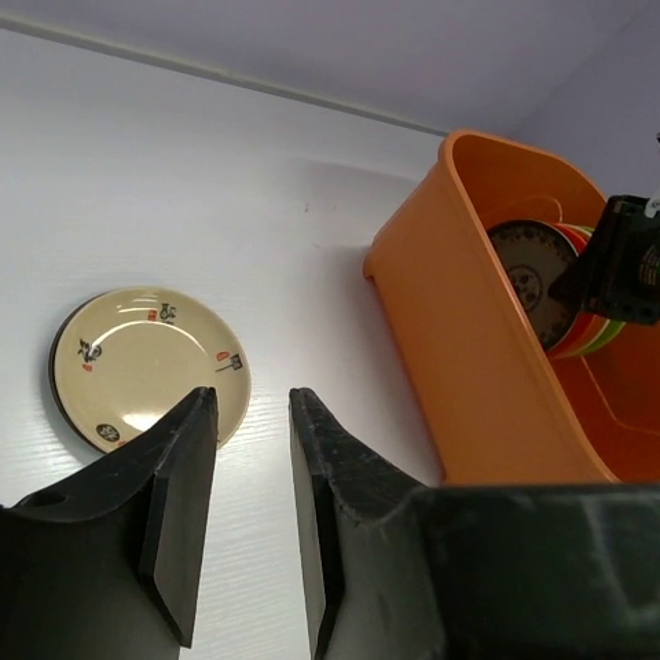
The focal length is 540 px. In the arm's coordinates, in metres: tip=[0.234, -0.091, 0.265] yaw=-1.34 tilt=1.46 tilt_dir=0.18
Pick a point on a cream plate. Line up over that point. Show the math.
Cream plate: pixel (135, 349)
Spot straight below the gripper: (88, 550)
Offset right in the image ≈ 0.009 m
Offset up in the image ≈ 0.145 m
Image right, in the arm's axes = (cos(yaw), sin(yaw)) = (cos(-1.34), sin(-1.34)) = (0.229, -0.973)
Image up, in the arm's axes = (-sin(yaw), cos(yaw)) = (0.973, 0.229)
Move = offset right × image right + offset up × image up = 0.009 × (0.229, -0.973) + 0.145 × (0.973, 0.229) = (0.143, 0.024) m
Target = tip + move = (0.234, -0.091) + (0.143, 0.024) = (0.377, -0.067) m
Distance to move = √(0.143² + 0.024²) = 0.145 m
Lined up before the move (within 0.02 m)? 0.145 ≥ 0.02, so no
